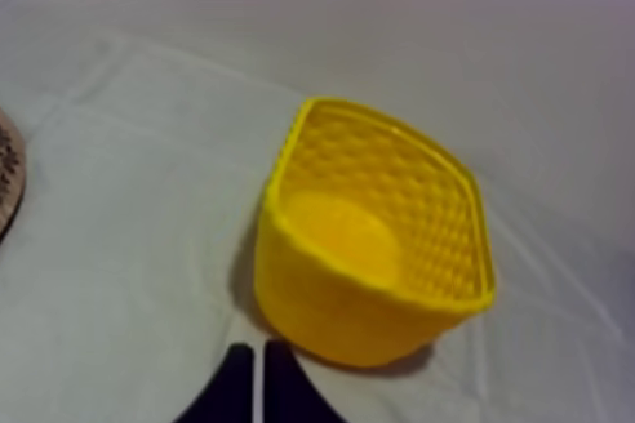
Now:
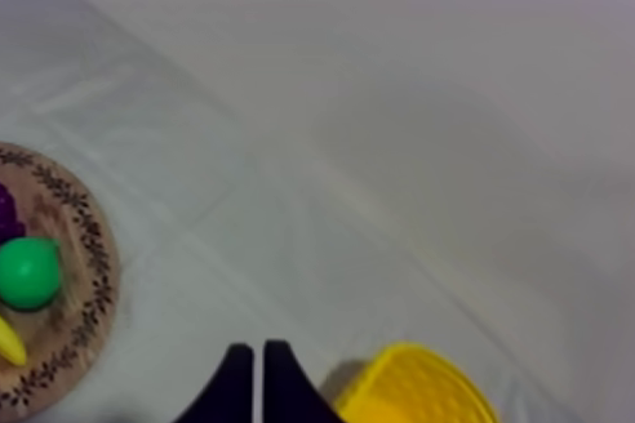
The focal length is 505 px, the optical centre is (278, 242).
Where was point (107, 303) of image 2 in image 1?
[16, 165]
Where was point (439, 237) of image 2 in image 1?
[323, 59]
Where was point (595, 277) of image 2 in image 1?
[482, 38]
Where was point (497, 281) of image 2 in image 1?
[394, 80]
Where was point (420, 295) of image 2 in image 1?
hidden
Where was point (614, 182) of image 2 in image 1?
out of view
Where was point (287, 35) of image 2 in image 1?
out of view
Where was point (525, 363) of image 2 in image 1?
[458, 157]
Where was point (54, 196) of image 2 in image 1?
out of view
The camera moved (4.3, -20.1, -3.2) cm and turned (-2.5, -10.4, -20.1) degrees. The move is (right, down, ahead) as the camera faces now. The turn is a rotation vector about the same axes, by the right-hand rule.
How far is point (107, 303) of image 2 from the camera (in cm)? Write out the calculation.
Same point in image 1: (16, 165)
Lens distortion: too large to triangulate
Estimated depth ≈ 44.7 cm
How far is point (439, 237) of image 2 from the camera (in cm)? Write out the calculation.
Same point in image 1: (323, 59)
Lens distortion: too large to triangulate
Estimated depth ≈ 60.8 cm
